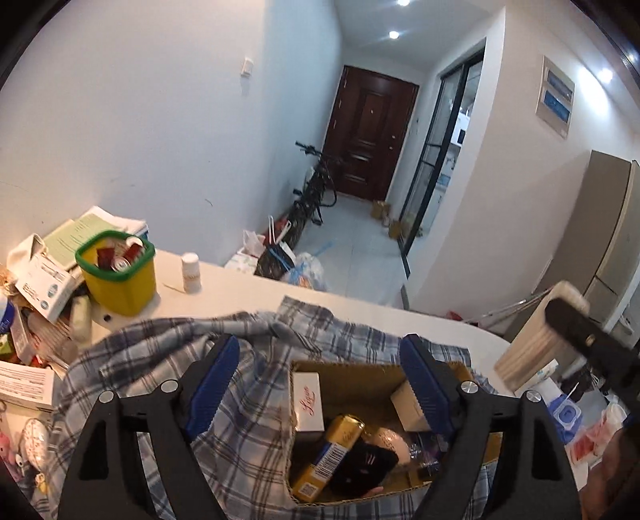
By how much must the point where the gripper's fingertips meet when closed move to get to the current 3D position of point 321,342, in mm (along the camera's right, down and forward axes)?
(3, 74, 229)

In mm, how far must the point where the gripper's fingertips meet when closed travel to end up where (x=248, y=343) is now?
180

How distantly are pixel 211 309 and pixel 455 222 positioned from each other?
138.8cm

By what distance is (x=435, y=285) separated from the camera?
4.988 ft

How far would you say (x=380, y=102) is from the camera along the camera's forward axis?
3.109m

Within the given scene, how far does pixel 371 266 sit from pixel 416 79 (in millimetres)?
3149

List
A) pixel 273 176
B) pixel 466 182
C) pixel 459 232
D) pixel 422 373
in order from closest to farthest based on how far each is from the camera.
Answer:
pixel 422 373, pixel 466 182, pixel 459 232, pixel 273 176

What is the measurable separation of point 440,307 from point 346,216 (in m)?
1.900

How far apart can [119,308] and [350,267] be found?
6.287 ft

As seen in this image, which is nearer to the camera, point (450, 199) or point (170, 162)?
point (170, 162)

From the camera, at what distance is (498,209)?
46.18 inches

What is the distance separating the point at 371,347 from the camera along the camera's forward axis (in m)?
0.372

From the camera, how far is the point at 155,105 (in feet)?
1.599

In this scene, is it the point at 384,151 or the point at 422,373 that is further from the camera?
the point at 384,151

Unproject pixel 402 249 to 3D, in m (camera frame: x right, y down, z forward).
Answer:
(0.901, -0.225, 2.590)

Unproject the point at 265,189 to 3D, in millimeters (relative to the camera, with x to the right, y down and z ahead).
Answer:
(-415, -612, 1760)

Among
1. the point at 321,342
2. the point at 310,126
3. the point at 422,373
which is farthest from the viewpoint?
the point at 310,126

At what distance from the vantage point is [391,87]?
2.937m

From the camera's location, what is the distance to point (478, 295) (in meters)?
1.483

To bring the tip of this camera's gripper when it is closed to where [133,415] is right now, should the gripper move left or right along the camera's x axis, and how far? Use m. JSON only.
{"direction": "left", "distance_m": 0.060}

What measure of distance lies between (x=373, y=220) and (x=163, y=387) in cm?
340.1

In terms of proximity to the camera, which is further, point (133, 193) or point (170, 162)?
point (170, 162)

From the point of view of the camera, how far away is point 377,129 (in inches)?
132.03

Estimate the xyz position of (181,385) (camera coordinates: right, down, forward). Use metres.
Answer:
(-0.049, 0.041, 0.070)

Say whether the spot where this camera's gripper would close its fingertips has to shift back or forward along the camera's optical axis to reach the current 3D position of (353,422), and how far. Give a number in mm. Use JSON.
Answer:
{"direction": "forward", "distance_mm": 45}

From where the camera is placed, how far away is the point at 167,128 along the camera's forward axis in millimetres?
597

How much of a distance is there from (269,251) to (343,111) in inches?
122.34
